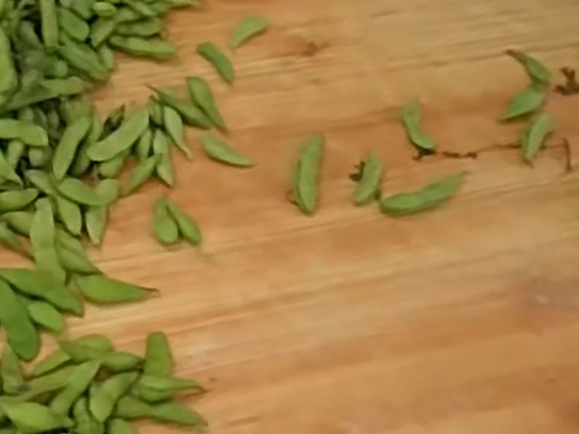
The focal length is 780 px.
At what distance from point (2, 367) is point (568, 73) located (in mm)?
394

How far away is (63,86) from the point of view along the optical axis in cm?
43.8

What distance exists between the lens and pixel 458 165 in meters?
0.46

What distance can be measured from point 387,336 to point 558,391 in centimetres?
8.2

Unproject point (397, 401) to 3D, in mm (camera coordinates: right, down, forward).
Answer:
(49, 86, 369)

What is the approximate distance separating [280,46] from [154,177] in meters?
0.14

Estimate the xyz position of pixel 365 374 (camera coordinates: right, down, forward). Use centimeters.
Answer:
(3.5, 7.5, 37.5)

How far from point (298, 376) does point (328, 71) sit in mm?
215

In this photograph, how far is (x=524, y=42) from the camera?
0.55 m

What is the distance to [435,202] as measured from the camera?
0.44 m

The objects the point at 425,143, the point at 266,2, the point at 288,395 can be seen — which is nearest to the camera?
the point at 288,395

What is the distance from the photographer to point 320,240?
0.42 meters

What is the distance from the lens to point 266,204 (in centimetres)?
43.1

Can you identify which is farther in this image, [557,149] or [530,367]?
[557,149]

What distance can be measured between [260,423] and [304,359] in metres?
0.04

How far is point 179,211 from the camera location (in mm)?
414

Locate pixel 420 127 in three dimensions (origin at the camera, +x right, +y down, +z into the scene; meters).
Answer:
(0.075, -0.052, 0.485)

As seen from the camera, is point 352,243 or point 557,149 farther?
point 557,149

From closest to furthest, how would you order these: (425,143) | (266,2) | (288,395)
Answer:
(288,395)
(425,143)
(266,2)

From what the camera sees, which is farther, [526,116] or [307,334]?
[526,116]

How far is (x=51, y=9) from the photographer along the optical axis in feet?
1.49

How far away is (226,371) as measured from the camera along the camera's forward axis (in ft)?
1.19
